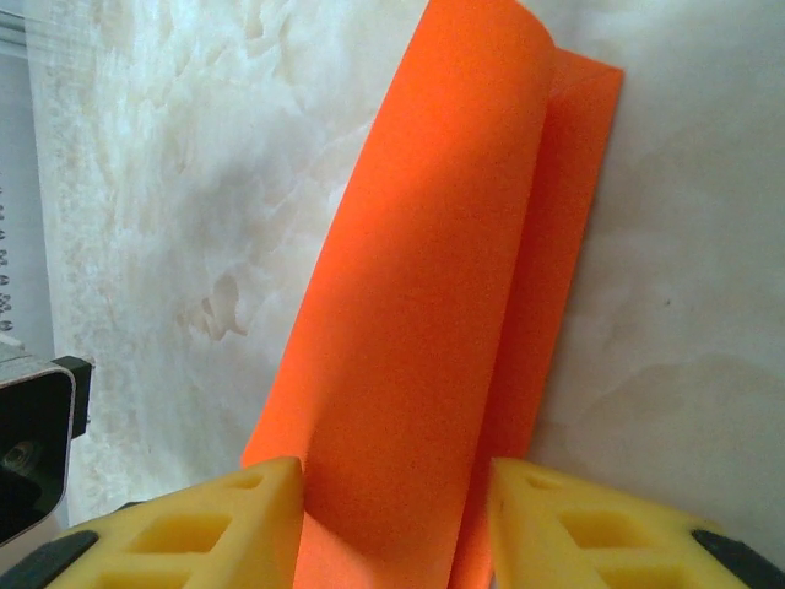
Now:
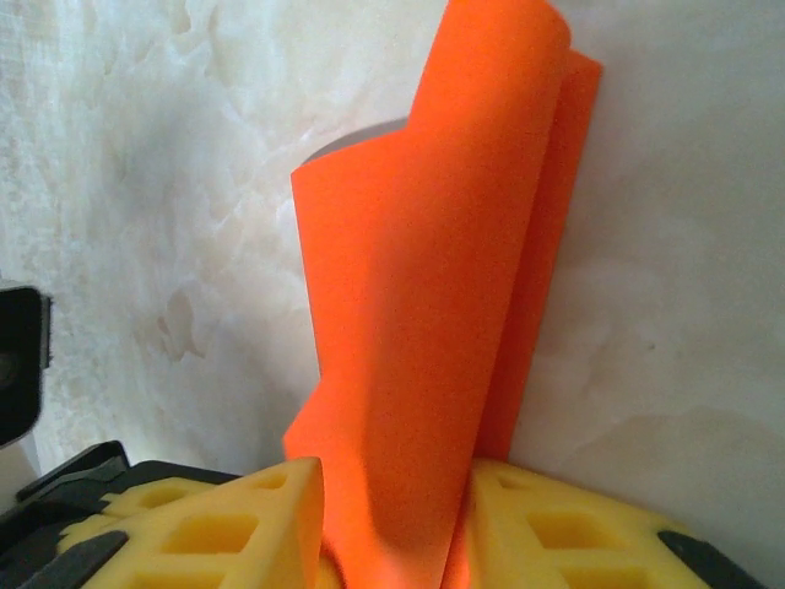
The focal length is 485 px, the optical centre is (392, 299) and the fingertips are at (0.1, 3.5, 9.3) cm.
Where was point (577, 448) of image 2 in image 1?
[597, 399]
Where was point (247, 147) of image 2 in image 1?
[306, 139]
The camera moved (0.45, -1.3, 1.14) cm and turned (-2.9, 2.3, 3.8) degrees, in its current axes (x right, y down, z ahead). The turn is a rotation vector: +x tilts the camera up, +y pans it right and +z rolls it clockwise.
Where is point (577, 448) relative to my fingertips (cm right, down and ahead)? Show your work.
In image 1: (597, 399)
Lens distortion: small
With the camera's turn undone = (597, 399) rotated by (2.9, -2.3, -3.8) degrees = (578, 359)
Parallax in y = 359 - 448 = -89 px
Pixels from centre = 359 - 299 = 60 px
Depth = (focal length * move down - pixels from centre * move ahead) / parallax = (485 * (-1.3) - 60 * 1.14) / (-89) = (-630.5 - 68.4) / (-89) = -698.9 / (-89) = 7.9 cm
Right of the camera = (x - centre x) * depth / focal length = (577 - 392) * 7.9 / 485 = 3.0 cm
Down from the camera = (y - centre y) * depth / focal length = (448 - 299) * 7.9 / 485 = 2.4 cm
Offset = (right, down, depth) - fingertips = (3.0, 2.4, 7.9) - (0.1, 3.5, 9.3) = (2.9, -1.1, -1.4) cm
If I closed now, would that point be between the fingertips? maybe
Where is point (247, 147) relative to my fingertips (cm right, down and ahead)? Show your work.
In image 1: (306, 139)
Lens distortion: small
With the camera's turn undone = (306, 139) rotated by (2.9, -2.3, -3.8) degrees = (272, 117)
Parallax in y = 117 - 147 = -30 px
Pixels from centre = 117 - 299 = -182 px
Depth = (focal length * move down - pixels from centre * move ahead) / parallax = (485 * (-1.3) - (-182) * 1.14) / (-30) = (-630.5 - (-207.48)) / (-30) = -423.02 / (-30) = 14.1 cm
Right of the camera = (x - centre x) * depth / focal length = (247 - 392) * 14.1 / 485 = -4.2 cm
Down from the camera = (y - centre y) * depth / focal length = (147 - 299) * 14.1 / 485 = -4.4 cm
Offset = (right, down, depth) - fingertips = (-4.2, -4.4, 14.1) - (0.1, 3.5, 9.3) = (-4.3, -7.9, 4.8) cm
If I closed now, would that point be between the fingertips? no
